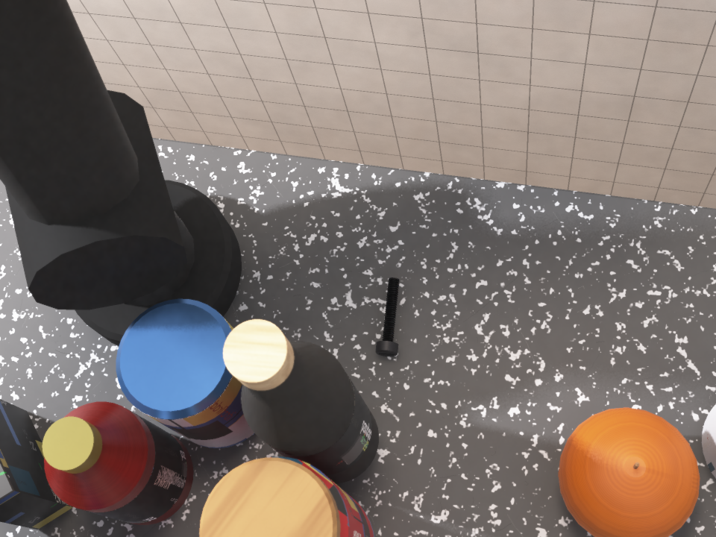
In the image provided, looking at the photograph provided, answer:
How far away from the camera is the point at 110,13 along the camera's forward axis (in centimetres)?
88.8

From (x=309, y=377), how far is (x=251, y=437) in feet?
0.636

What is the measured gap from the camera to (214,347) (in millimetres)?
596

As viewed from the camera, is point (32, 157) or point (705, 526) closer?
point (32, 157)

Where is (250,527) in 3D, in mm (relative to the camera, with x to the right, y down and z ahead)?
(-56, 135, 524)

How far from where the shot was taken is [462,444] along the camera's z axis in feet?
2.185

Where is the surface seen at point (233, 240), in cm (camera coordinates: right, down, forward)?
(-8.8, -2.0, 71.2)

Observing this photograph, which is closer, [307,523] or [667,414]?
[307,523]

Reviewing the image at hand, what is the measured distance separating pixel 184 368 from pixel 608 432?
0.251 meters

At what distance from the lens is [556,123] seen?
914 mm

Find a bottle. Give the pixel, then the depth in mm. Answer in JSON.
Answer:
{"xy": [301, 400], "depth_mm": 510}

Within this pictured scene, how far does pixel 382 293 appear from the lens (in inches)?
27.90

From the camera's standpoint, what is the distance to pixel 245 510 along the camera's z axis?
527mm

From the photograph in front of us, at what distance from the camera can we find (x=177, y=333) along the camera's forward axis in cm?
60.2

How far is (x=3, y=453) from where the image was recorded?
0.625 metres

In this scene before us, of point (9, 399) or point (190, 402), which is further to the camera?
point (9, 399)

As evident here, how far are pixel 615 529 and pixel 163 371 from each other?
0.278 meters

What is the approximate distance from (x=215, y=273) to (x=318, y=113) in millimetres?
342
